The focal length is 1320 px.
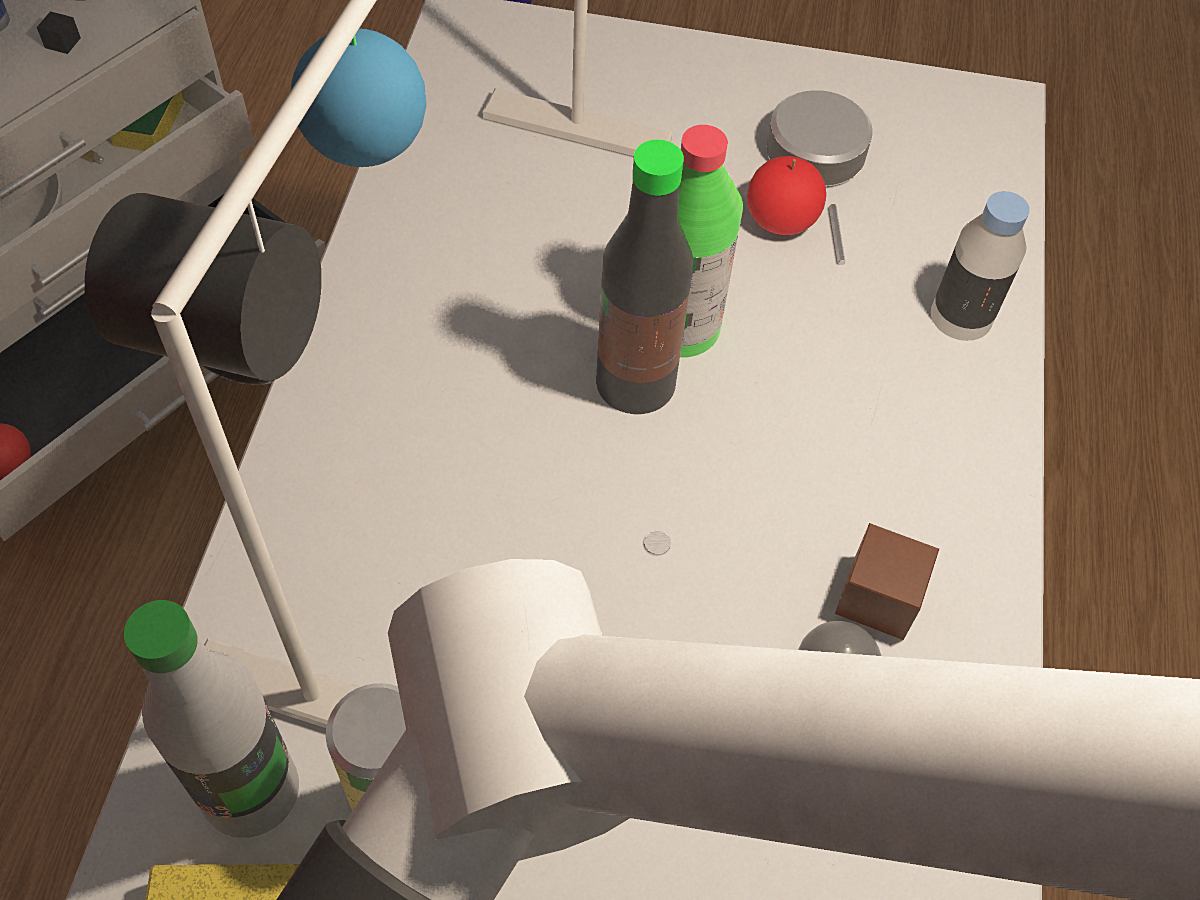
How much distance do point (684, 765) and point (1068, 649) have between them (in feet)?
5.20

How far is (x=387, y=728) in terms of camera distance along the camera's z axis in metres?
0.69

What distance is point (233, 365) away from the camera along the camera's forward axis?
0.59m

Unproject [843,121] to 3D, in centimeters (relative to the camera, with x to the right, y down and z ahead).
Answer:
(20.2, -27.3, 109.4)

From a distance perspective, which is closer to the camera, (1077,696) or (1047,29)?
(1077,696)

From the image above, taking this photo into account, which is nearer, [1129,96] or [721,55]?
[721,55]

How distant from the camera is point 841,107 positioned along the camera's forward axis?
3.620ft

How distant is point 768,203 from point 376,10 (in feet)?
5.76

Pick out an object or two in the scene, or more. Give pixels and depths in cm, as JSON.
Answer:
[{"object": "coin", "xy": [657, 543], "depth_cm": 91.0}, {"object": "cube", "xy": [887, 581], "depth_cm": 84.8}]

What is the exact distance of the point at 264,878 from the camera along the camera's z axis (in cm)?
75.3

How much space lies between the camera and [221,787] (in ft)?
2.35

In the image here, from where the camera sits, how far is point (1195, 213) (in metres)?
2.34

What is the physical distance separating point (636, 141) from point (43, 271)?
0.95m

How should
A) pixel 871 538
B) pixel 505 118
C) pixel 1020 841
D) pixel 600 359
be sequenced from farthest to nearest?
pixel 505 118
pixel 600 359
pixel 871 538
pixel 1020 841

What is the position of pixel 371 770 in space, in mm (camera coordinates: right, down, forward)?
(-118, 166, 682)

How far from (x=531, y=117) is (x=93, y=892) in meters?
0.69

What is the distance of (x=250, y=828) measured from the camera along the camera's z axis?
78.1cm

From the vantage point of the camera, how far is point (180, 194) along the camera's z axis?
72.17 inches
